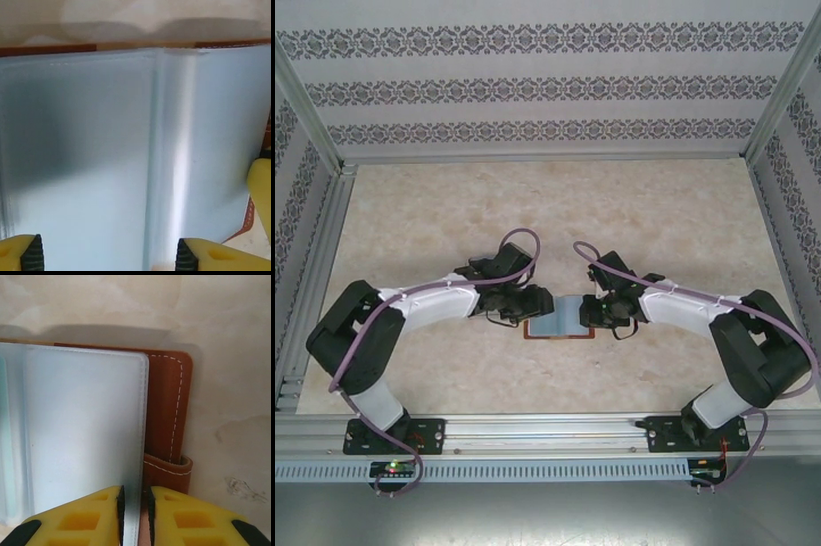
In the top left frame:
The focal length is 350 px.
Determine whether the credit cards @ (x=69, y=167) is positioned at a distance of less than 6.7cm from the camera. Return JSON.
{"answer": false}

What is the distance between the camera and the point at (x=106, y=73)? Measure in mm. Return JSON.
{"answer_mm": 105}

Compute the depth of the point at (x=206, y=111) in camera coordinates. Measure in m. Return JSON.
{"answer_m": 0.135}

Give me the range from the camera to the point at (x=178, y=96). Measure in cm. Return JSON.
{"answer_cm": 12.5}

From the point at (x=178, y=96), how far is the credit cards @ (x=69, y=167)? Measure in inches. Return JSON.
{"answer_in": 1.8}

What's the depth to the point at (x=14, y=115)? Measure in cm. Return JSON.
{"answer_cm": 9.3}

